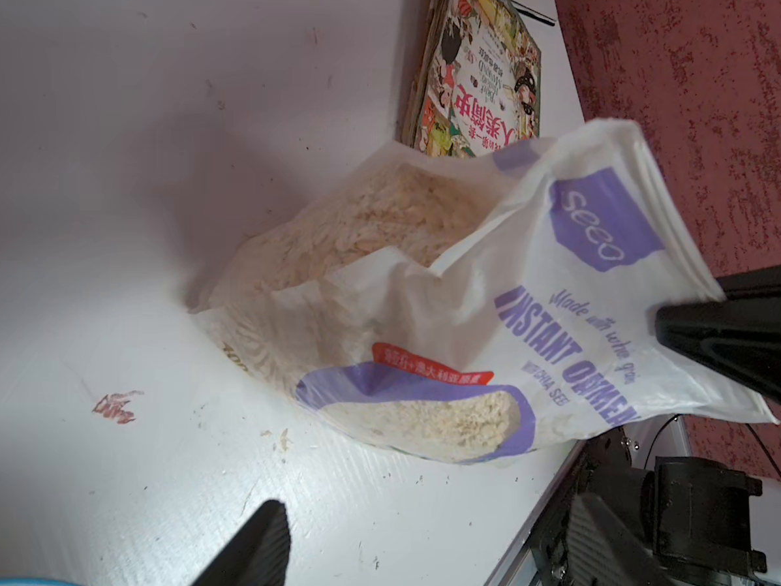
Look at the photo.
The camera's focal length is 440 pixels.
The bag near (532, 224) is approximately 10 cm in width.
The distance from the camera to the bag near (532, 224) comes out to 11 cm.
